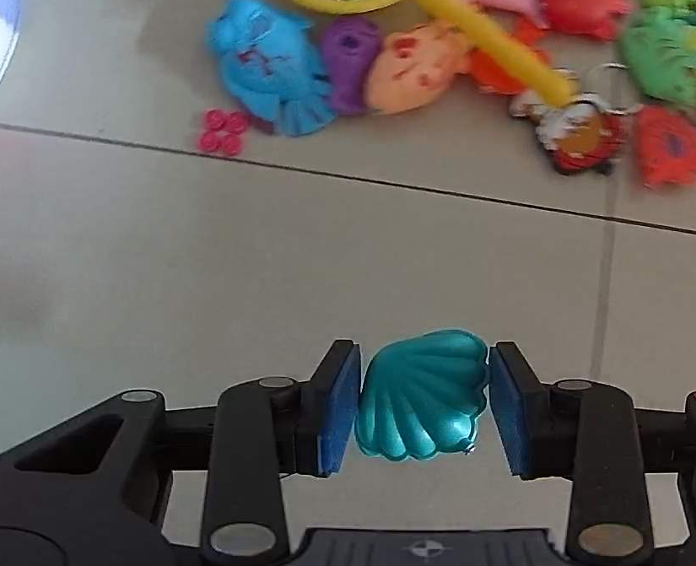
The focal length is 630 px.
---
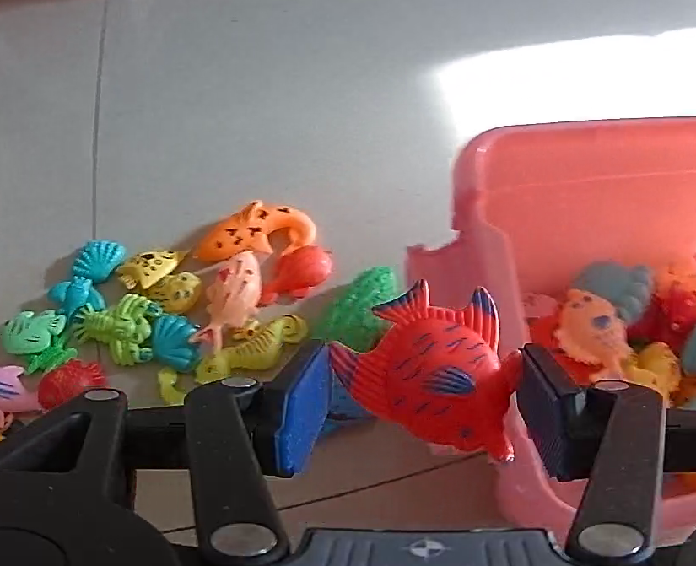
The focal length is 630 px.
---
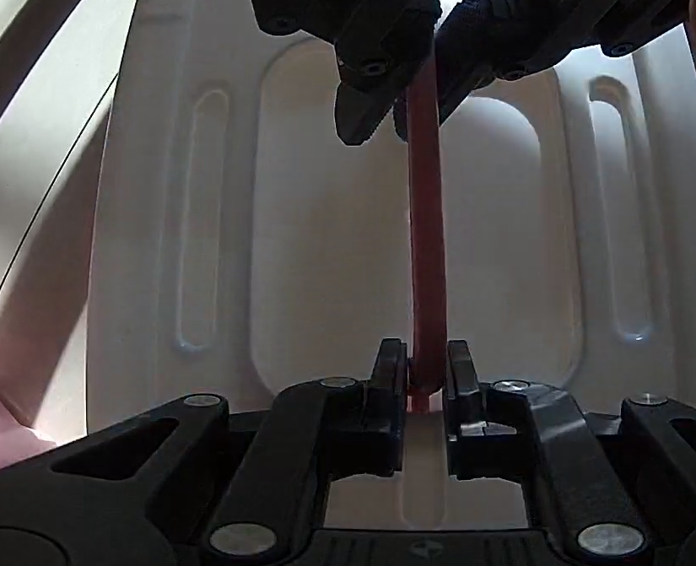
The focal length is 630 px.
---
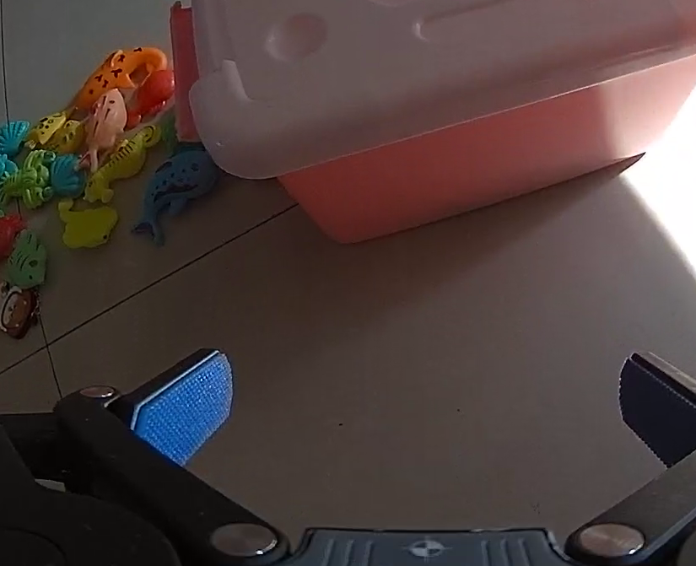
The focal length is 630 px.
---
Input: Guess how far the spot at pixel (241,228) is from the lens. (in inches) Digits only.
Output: 18.0
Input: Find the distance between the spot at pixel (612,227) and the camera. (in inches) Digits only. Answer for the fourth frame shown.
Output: 15.9
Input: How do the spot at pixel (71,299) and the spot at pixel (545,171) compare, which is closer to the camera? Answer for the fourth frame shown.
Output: spot at pixel (545,171)
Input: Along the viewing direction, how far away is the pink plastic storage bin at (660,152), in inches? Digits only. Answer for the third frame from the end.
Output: 11.2
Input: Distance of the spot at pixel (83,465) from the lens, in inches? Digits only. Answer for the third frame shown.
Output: 3.2
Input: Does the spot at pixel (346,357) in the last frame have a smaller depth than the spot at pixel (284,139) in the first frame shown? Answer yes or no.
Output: No.
